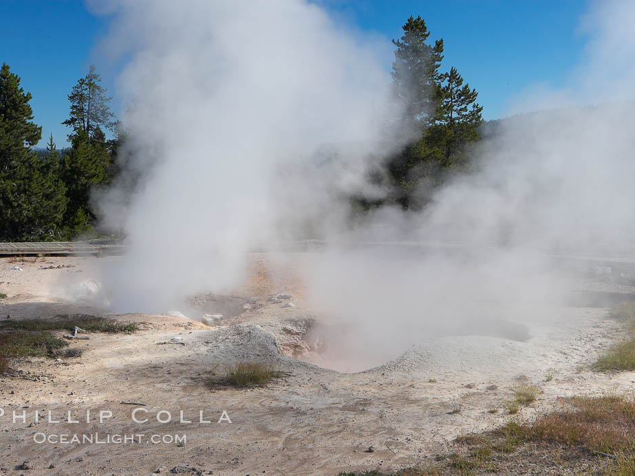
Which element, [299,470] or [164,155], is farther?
[164,155]

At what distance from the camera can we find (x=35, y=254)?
18.0 m

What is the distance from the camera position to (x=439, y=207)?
17.2 m

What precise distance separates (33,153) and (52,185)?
1816 millimetres

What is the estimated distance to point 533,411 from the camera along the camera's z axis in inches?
196

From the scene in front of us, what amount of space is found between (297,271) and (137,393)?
911 centimetres

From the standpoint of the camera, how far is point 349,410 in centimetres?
516

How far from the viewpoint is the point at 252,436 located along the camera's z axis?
4.52 metres

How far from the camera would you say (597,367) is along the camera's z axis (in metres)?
6.45

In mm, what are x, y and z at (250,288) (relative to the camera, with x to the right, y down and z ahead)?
(-1635, 1243, 12478)

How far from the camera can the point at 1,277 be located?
13.3m

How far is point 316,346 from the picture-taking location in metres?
9.24

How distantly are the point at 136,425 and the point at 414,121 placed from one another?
21732 mm

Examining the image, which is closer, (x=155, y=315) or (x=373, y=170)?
(x=155, y=315)

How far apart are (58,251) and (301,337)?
520 inches

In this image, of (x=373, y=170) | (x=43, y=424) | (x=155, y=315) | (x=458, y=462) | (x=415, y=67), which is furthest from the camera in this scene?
(x=415, y=67)

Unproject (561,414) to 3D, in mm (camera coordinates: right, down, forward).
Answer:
(2272, 1640, 4745)

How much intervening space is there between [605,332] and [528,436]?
4871 millimetres

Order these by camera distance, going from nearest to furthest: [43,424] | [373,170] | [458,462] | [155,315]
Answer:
1. [458,462]
2. [43,424]
3. [155,315]
4. [373,170]

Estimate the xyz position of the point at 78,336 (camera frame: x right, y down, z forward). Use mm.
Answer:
(-3743, 1541, 7979)

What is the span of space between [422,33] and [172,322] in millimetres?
21358

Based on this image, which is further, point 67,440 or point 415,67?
point 415,67

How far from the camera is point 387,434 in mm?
4527
